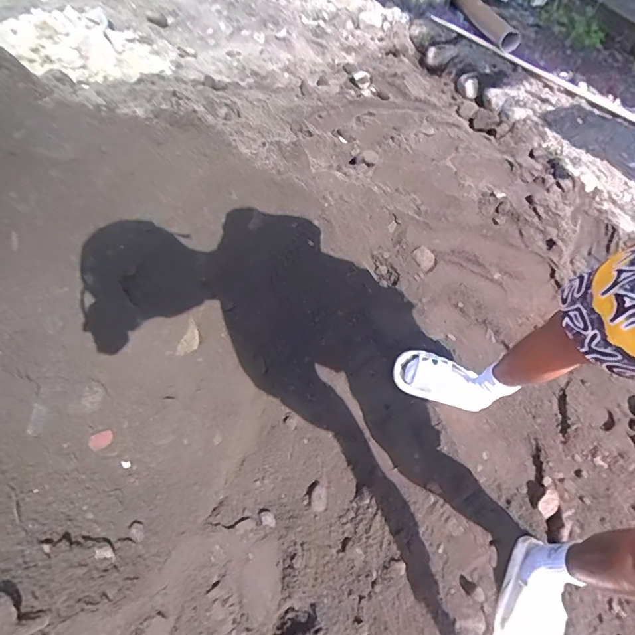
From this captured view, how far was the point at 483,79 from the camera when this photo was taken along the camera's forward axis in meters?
2.325

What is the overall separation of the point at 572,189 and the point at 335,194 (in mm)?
1106

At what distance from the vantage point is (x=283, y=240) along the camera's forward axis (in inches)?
46.27

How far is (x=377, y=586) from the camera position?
79.6 cm

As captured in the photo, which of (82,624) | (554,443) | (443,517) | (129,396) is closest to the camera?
(82,624)

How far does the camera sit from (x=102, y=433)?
0.663m

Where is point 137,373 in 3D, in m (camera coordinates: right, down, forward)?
(-0.300, 0.094, 0.711)

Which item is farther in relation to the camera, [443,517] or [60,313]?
[443,517]

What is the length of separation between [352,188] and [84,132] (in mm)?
956

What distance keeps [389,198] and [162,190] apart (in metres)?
0.945

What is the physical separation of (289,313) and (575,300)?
0.650m

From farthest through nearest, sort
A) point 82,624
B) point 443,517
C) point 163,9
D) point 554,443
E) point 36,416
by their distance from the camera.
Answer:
1. point 163,9
2. point 554,443
3. point 443,517
4. point 36,416
5. point 82,624

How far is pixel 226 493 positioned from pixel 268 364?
0.300m

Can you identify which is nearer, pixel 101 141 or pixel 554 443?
pixel 101 141

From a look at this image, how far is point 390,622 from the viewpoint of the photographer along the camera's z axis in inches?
30.10

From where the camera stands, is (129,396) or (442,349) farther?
(442,349)

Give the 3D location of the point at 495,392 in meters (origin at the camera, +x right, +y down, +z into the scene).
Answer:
(0.417, 0.176, 0.997)

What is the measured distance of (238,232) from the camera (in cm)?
106.3

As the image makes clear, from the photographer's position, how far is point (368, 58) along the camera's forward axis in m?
2.465

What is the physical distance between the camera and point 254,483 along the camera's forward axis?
84.5cm

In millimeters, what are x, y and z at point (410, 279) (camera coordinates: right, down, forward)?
(297, -122, 1367)

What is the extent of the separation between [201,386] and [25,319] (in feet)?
1.016

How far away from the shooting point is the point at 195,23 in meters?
2.131
